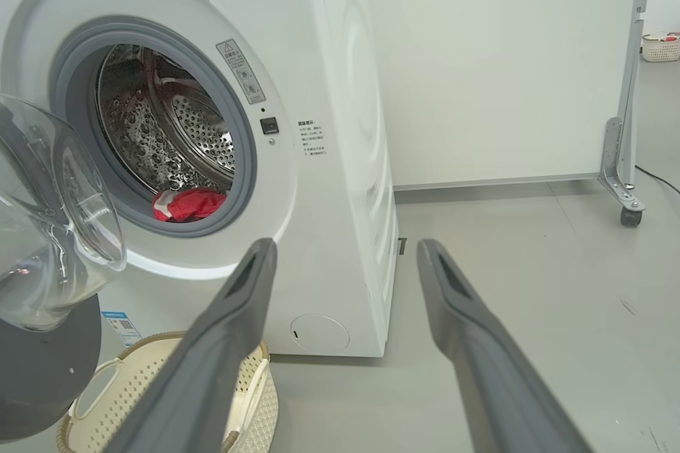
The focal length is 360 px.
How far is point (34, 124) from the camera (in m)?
0.38
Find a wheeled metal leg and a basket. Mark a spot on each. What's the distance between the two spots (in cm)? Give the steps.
Wheeled metal leg: at (631, 214), depth ≈ 80.7 cm
Basket: at (86, 428), depth ≈ 49.2 cm
Difference in the image plane ≈ 107.5 cm
Depth difference = 80.7 - 49.2 = 31.5 cm
Straight-line distance = √(difference in the image plane² + depth difference²) = √(107.5² + 31.5²) = 112.0 cm
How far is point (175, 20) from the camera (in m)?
0.40
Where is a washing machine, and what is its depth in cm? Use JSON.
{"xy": [168, 115], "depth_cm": 69.6}
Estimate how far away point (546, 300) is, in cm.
69.0
